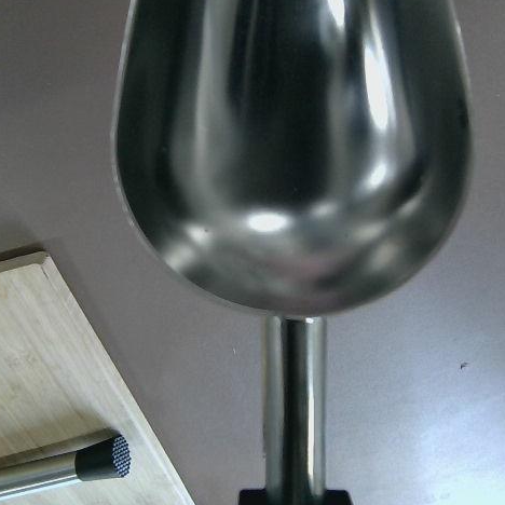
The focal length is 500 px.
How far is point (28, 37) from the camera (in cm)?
26.4
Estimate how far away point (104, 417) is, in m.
0.395
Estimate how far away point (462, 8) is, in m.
0.272
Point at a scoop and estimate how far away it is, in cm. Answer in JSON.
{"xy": [294, 123], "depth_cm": 12.0}
